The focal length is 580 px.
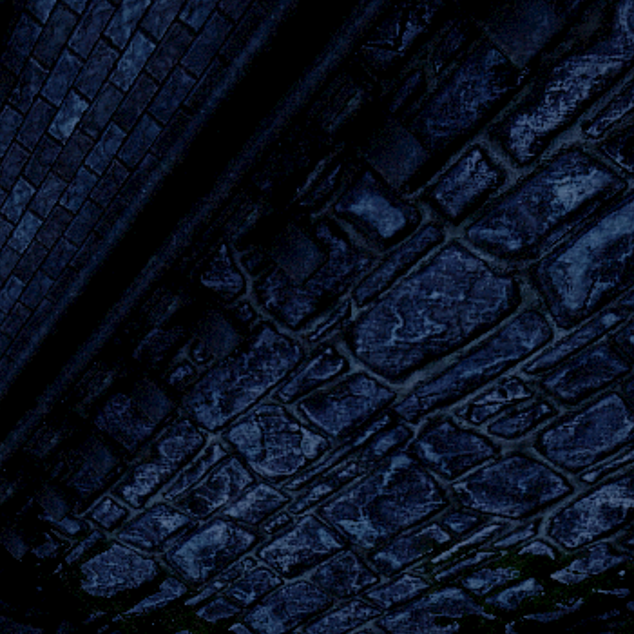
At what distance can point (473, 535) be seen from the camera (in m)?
5.94

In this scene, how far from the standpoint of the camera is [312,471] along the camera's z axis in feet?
18.6

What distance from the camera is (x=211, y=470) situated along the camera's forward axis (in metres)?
5.76

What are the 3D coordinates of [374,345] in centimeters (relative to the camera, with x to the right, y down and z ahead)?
(44, 24, 491)

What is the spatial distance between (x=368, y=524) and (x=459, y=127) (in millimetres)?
3926

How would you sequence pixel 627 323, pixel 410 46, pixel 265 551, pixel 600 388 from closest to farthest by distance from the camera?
pixel 410 46 < pixel 627 323 < pixel 600 388 < pixel 265 551

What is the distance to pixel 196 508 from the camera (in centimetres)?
606

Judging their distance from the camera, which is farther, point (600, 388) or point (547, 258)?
point (600, 388)

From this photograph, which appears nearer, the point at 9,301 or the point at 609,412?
the point at 9,301

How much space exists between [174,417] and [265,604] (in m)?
2.86

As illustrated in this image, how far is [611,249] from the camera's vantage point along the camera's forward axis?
4.39 metres

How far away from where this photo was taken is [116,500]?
6.10 metres

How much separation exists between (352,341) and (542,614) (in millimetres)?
3935

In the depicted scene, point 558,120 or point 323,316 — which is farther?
point 323,316

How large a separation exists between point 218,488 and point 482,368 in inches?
113

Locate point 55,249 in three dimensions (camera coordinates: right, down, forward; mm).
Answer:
(-1938, -497, 4068)

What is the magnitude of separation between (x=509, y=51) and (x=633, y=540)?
464 centimetres

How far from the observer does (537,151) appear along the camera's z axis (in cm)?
407

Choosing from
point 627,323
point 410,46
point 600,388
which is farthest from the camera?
point 600,388

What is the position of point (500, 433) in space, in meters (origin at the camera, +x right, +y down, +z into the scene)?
(1.57, 1.02, 5.28)

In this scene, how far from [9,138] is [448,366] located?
374 cm

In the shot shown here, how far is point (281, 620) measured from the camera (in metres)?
6.91

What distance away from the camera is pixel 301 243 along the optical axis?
14.2ft
